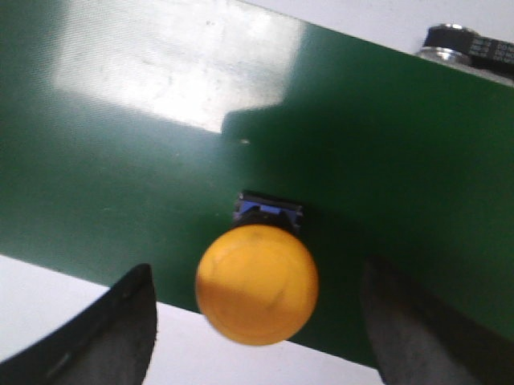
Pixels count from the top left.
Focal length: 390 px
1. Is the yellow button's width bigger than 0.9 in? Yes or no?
yes
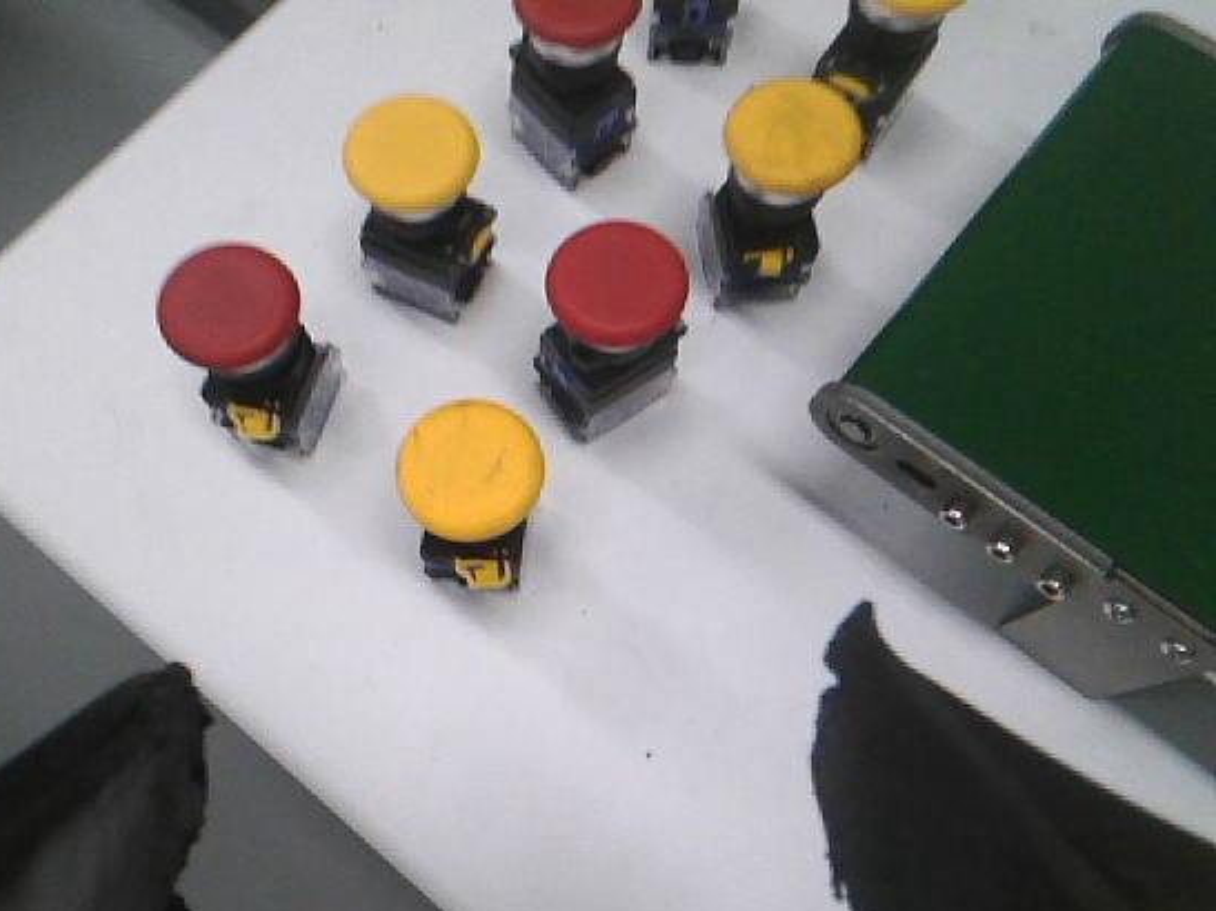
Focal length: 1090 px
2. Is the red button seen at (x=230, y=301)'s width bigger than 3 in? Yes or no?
no
